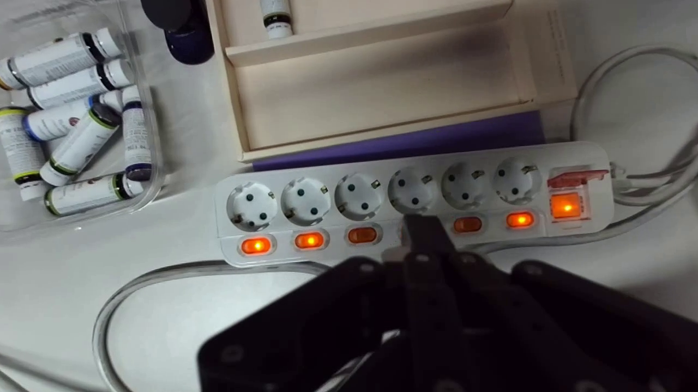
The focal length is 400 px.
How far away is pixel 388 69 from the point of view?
0.350 metres

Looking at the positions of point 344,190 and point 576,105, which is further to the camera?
point 576,105

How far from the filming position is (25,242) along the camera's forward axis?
0.339m

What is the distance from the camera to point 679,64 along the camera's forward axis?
14.28 inches

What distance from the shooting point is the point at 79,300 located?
34.1 centimetres

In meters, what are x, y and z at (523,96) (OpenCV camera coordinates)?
(0.149, -0.089, 0.348)

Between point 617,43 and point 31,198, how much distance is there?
520 millimetres

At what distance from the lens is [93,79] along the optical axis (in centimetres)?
32.4

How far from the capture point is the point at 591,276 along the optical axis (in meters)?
0.356

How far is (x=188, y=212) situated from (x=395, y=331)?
0.878ft

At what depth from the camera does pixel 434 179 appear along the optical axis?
31.5cm

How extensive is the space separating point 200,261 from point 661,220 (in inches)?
16.11

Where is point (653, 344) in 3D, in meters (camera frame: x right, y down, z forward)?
(0.071, 0.035, 0.095)

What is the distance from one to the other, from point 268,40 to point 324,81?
0.059 metres

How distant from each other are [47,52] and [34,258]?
0.170 m

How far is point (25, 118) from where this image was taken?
32.2cm

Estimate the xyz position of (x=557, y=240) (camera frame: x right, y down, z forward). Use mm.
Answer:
(180, 37, 351)

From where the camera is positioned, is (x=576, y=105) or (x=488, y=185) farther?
(x=576, y=105)

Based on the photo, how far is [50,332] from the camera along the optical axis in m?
0.340

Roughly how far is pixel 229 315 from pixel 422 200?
192 millimetres

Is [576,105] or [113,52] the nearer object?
[113,52]
